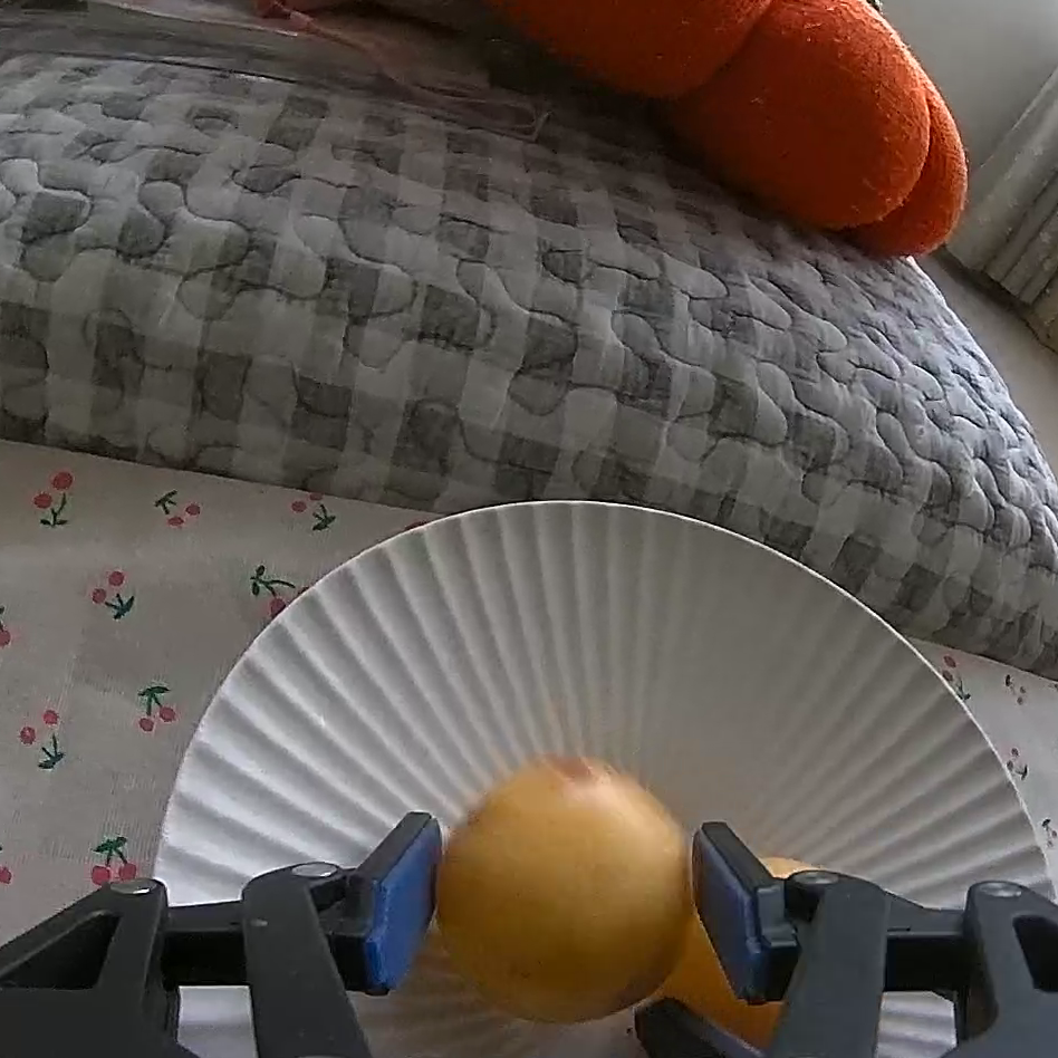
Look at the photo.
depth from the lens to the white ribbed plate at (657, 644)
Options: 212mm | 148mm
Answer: 212mm
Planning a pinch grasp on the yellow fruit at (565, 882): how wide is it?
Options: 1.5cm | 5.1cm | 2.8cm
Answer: 5.1cm
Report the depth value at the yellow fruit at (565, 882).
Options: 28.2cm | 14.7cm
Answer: 14.7cm
